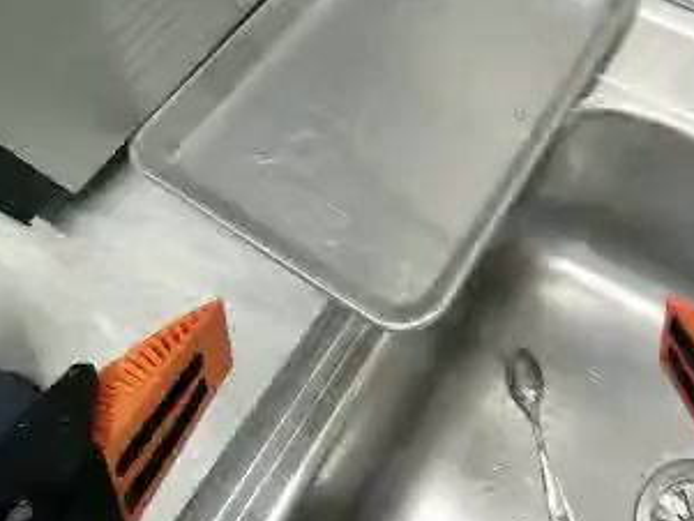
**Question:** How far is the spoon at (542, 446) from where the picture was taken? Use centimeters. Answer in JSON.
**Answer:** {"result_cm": 48.6}

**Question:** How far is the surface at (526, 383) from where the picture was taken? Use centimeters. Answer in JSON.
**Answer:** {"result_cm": 49.9}

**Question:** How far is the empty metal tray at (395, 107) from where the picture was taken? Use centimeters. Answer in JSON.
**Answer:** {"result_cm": 38.0}

